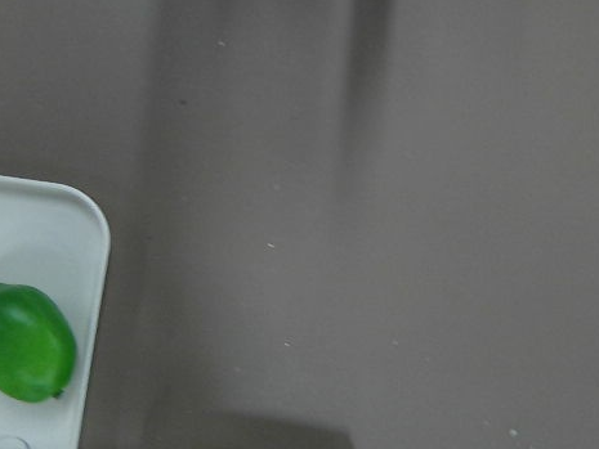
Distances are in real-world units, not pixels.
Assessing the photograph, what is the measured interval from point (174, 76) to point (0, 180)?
122 millimetres

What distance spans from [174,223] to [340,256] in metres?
0.106

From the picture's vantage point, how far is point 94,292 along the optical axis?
36.6 cm

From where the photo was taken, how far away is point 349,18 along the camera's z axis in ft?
1.218

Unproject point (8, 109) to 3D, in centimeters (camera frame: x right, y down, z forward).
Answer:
(-17.7, -7.0, 36.1)

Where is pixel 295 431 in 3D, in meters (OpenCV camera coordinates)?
(-0.002, 0.131, 0.384)

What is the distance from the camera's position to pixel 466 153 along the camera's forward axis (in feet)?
1.249

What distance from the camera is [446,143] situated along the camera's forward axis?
380mm

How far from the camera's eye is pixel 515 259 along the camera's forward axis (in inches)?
15.22

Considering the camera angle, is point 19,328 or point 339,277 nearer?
point 19,328

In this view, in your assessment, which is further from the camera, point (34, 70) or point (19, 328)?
point (34, 70)

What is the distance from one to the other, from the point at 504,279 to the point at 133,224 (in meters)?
0.239

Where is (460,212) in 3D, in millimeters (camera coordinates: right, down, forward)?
(104, -8, 383)

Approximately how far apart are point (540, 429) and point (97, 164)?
0.331 metres

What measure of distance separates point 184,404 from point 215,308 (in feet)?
0.207

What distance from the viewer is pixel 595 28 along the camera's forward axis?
1.253ft

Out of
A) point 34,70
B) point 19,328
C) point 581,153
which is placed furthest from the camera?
point 581,153

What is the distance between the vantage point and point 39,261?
365mm

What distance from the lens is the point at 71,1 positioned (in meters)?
0.360

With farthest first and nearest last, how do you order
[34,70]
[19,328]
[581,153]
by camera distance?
[581,153], [34,70], [19,328]

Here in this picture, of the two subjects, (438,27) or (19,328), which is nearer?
(19,328)

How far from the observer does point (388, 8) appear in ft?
1.222

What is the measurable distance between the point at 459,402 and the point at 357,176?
0.160 metres
